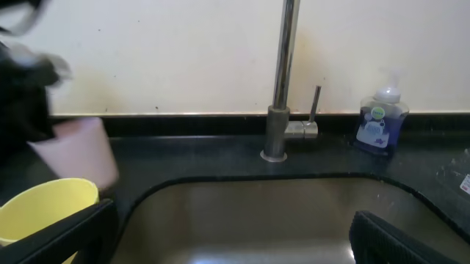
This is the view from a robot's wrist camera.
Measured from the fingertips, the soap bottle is 40.9 cm away.
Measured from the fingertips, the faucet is 29.9 cm away.
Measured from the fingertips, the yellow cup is 23.5 cm away.
